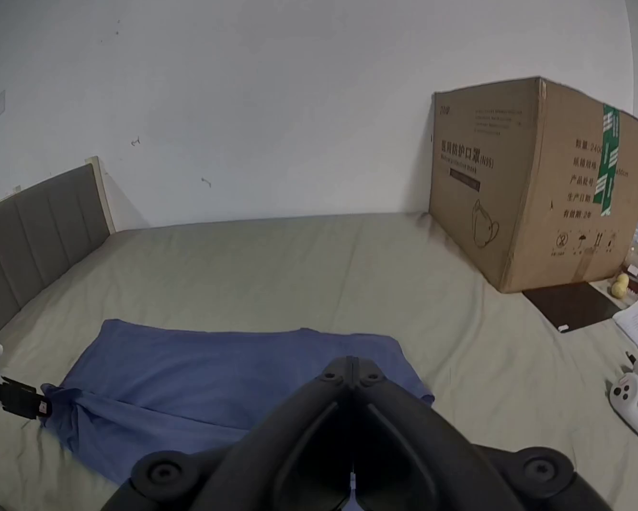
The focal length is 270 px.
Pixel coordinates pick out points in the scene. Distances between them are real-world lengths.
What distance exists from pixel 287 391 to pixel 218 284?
0.380m

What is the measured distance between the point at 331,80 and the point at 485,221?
0.726 m

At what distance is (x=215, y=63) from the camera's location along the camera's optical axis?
0.834 meters

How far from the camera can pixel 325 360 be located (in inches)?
16.66

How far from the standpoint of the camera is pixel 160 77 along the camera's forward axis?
0.847 m

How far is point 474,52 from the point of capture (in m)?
0.759

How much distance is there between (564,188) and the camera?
1.350 ft

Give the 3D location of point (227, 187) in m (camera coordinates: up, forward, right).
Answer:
(0.276, 1.067, -0.380)

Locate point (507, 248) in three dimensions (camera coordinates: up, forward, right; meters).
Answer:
(0.013, 0.520, 0.428)

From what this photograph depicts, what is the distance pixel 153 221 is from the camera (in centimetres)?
114.0

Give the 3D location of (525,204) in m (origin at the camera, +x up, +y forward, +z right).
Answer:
(0.104, 0.447, 0.423)

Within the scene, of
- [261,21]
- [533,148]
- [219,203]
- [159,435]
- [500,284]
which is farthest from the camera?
[219,203]

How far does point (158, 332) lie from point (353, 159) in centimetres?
87.2

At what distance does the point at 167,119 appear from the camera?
0.934 m

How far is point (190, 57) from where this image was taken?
816mm

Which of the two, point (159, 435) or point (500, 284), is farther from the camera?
point (500, 284)

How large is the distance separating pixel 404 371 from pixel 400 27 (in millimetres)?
1103

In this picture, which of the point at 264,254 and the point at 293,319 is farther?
the point at 264,254

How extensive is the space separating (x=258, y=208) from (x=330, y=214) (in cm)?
30.1

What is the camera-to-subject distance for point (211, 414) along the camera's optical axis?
0.345 m

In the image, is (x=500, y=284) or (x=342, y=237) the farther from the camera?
(x=342, y=237)

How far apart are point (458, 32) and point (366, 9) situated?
0.373 meters

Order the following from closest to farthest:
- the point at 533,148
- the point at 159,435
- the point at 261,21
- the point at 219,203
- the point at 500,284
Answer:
1. the point at 159,435
2. the point at 533,148
3. the point at 500,284
4. the point at 261,21
5. the point at 219,203
